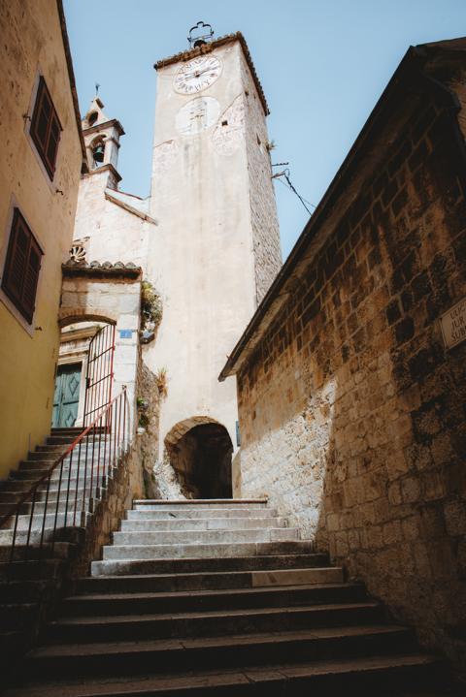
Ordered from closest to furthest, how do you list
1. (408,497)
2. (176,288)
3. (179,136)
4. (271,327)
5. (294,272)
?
(408,497) < (294,272) < (271,327) < (176,288) < (179,136)

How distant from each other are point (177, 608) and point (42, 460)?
338 centimetres

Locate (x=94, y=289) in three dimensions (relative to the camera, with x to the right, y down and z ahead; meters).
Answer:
(-2.52, -1.08, 8.17)

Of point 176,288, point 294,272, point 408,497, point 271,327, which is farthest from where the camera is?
point 176,288

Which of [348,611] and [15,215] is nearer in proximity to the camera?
[348,611]

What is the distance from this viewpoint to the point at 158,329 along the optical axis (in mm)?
11312

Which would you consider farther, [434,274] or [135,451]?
[135,451]

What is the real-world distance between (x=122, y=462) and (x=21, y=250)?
330 centimetres

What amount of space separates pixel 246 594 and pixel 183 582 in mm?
583

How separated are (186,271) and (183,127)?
525 centimetres

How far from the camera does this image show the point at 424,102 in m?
3.25

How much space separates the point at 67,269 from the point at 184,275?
4.09 metres

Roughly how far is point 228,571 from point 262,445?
8.80 feet

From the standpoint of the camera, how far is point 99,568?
13.6ft

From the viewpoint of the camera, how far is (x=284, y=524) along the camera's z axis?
5.58 metres

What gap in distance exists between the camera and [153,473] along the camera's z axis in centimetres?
956

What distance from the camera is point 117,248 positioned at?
509 inches

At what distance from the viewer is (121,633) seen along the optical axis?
126 inches

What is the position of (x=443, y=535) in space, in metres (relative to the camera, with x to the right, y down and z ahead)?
(1.34, 1.20, 2.87)

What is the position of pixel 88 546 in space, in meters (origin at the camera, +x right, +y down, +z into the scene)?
(-1.35, 1.85, 4.20)

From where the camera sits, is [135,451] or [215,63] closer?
[135,451]

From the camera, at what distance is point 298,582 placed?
418 centimetres

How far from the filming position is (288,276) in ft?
17.8
